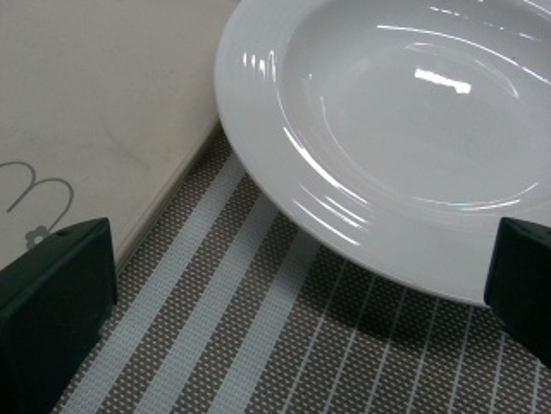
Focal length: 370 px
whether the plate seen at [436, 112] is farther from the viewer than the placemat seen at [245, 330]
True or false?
True
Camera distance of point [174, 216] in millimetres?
161 millimetres
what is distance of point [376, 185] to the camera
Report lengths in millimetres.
166 millimetres
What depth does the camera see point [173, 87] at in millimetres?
197 millimetres
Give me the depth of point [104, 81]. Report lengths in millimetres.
197 millimetres
